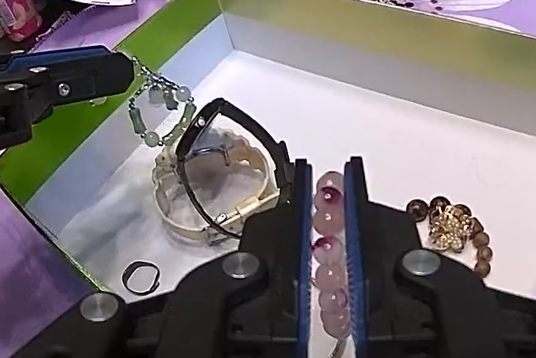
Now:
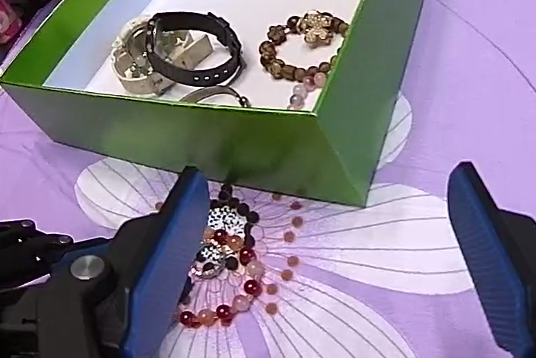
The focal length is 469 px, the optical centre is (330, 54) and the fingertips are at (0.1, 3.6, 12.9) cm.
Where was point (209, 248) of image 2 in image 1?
out of view
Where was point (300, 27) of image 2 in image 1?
[428, 223]
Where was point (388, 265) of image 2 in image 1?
out of view
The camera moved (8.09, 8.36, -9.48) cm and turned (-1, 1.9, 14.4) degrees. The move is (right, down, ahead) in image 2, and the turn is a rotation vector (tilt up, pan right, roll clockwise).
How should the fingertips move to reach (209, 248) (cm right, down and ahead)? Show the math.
In image 1: out of view, so can't triangulate
Depth ≈ 22.9 cm
Right of the camera ≈ -6.4 cm
Down from the camera ≈ 10.4 cm
Offset = (right, down, depth) - fingertips = (-6.4, 10.4, 22.9) - (0.1, 3.6, 12.9) = (-6.5, 6.8, 10.0) cm
Between the fingers? no
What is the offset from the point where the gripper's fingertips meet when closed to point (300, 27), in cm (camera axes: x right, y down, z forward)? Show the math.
In image 1: (428, 223)
Lens distortion: large, but it mostly cancels out here
Without the rotation = (428, 223) rotated by (1, -1.9, -14.4) degrees = (449, 185)
Parallax in y = 185 - 27 = 158 px
Pixels from centre = 185 - 54 = 131 px
Depth = (focal length × move down - pixels from centre × move ahead) / parallax = (469 × 8.36 - 131 × (-9.48)) / 158 = (3920.84 - (-1241.88)) / 158 = 5162.72 / 158 = 32.7 cm
Right of the camera = (x - centre x) × depth / focal length = (300 - 330) × 32.7 / 469 = -2.1 cm
Down from the camera = (y - centre y) × depth / focal length = (27 - 54) × 32.7 / 469 = -1.9 cm
Offset = (right, down, depth) - fingertips = (-2.1, -1.9, 32.7) - (0.1, 3.6, 12.9) = (-2.2, -5.5, 19.8) cm
Between the fingers? no
